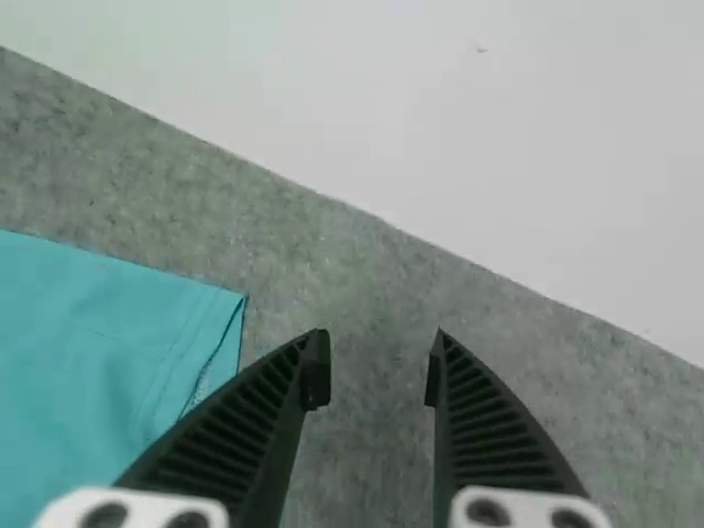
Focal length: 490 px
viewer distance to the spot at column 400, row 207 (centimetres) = 32
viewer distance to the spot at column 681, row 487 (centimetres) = 34
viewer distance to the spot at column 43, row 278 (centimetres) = 23
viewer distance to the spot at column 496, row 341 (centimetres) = 33
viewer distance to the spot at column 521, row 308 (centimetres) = 36
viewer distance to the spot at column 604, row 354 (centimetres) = 37
